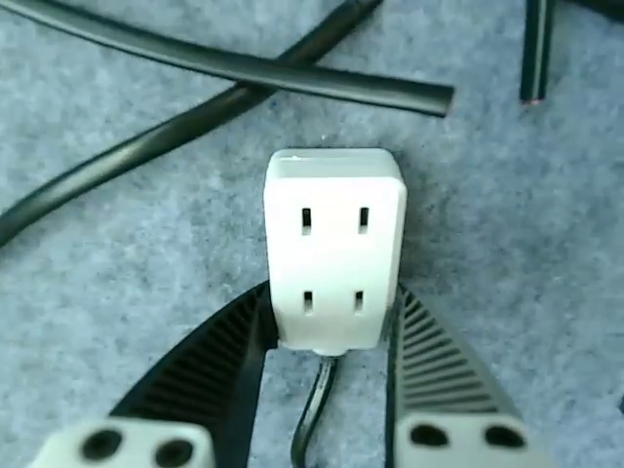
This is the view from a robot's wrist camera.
How big is the depth gap between point (578, 427) and point (308, 284)? [cm] Roughly is fine. Format: JSON
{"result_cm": 5}
farther from camera: point (353, 399) or point (166, 57)? Format: JSON
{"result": "point (353, 399)"}
Does point (92, 244) lie beyond 30 centimeters of the camera? Format: JSON
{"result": false}
Tell me how far it is between point (308, 284) and point (239, 59). [cm] Roughly is fine. Format: JSON
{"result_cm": 6}
Depth to point (290, 157), please. [cm] Roughly is fine. Format: JSON
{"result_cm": 11}
depth of point (239, 59)
[cm] Roughly is fine. Format: JSON
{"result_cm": 10}
Quick check: how far is point (290, 157) from point (92, 244)? [cm] Roughly is fine. Format: JSON
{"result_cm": 6}
